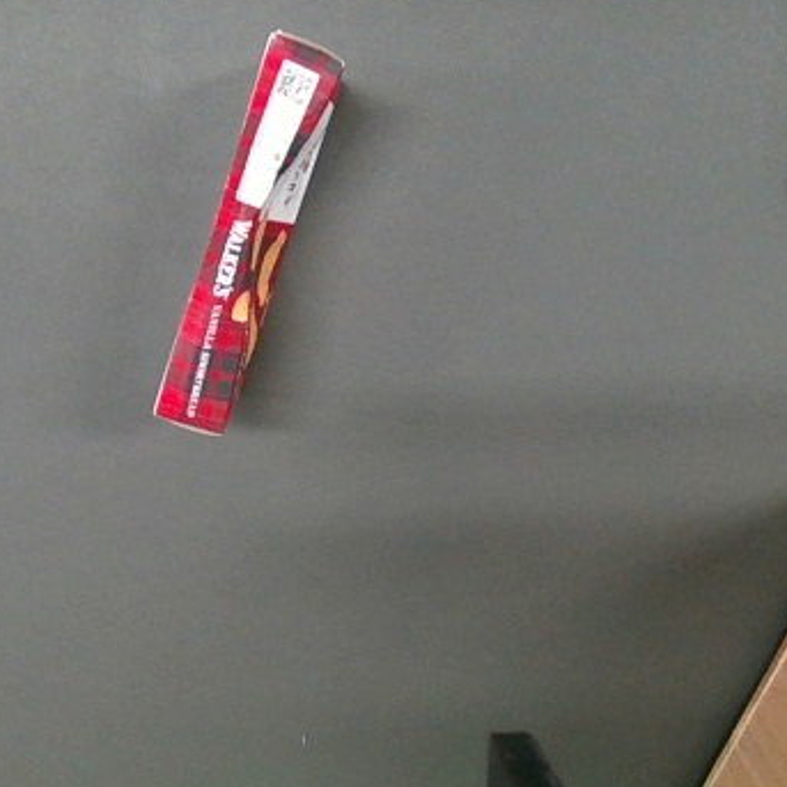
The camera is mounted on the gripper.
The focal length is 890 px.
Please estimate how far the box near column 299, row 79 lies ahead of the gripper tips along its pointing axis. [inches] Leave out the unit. 12.7
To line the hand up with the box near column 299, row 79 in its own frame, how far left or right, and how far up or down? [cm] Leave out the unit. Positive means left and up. -1.9, 19.3
